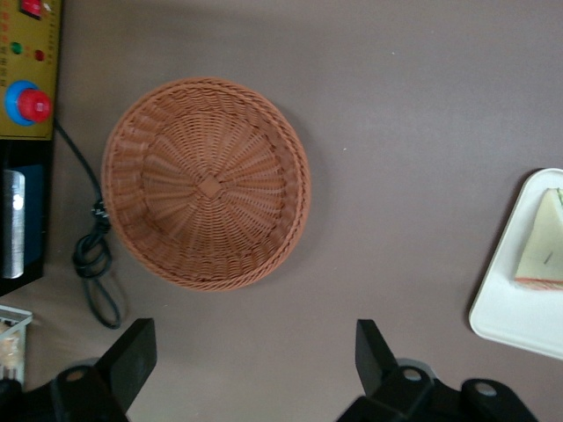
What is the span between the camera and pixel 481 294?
1.673 feet

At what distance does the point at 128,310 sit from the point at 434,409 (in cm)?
58.0

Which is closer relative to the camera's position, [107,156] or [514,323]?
[107,156]

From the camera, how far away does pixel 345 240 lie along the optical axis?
20.42 inches

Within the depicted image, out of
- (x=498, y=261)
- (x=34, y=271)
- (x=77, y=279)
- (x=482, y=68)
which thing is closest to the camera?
(x=482, y=68)

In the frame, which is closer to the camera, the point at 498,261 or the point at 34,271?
the point at 498,261

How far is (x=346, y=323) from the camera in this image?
1.791 feet

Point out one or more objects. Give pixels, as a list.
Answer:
- black cable (92, 265)

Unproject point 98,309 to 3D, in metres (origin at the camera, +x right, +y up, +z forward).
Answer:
(-0.317, -0.162, 0.582)

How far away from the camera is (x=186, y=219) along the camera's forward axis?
0.520 meters

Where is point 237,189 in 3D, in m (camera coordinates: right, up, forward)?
(-0.067, 0.038, 0.501)

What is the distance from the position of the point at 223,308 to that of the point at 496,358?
44.1 centimetres

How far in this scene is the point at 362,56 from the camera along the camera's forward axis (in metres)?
0.464

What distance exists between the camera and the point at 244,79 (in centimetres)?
48.3

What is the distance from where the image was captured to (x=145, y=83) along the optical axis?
49.8 centimetres

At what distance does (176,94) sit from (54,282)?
1.290 ft

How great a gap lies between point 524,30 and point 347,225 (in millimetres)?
343

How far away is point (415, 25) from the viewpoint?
17.74 inches
